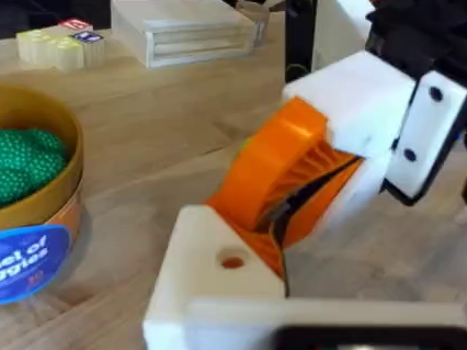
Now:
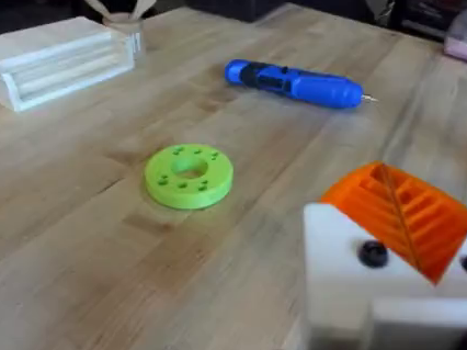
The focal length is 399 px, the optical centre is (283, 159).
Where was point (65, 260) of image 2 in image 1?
[164, 204]
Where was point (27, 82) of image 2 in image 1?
[162, 44]
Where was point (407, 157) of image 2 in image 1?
out of view
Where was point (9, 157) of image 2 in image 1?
[134, 104]
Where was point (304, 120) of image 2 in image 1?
hidden
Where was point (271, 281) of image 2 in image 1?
[339, 280]
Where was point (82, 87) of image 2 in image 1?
[204, 60]
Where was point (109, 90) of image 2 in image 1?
[225, 68]
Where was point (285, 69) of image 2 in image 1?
hidden
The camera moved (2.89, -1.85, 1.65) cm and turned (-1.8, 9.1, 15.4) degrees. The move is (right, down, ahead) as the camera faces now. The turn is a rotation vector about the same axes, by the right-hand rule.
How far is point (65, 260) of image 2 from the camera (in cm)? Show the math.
In image 1: (164, 204)
Lens distortion: small
With the camera's turn undone = (164, 204) rotated by (1.8, -9.1, -15.4) degrees = (108, 234)
Parallax in x = 108 - 65 = 43 px
Pixels from centre = 108 - 283 = -175 px
Depth = (focal length · move right - pixels from centre · move ahead) / parallax = (399 · 2.89 - (-175) · 1.65) / 43 = (1153.11 - (-288.75)) / 43 = 1441.86 / 43 = 33.5 cm
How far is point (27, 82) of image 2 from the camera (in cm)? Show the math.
In image 1: (162, 44)
Lens distortion: small
With the camera's turn undone = (162, 44) rotated by (1.8, -9.1, -15.4) degrees = (57, 70)
Parallax in x = 57 - 27 = 30 px
Pixels from centre = 57 - 283 = -226 px
Depth = (focal length · move right - pixels from centre · move ahead) / parallax = (399 · 2.89 - (-226) · 1.65) / 30 = (1153.11 - (-372.9)) / 30 = 1526.01 / 30 = 50.9 cm
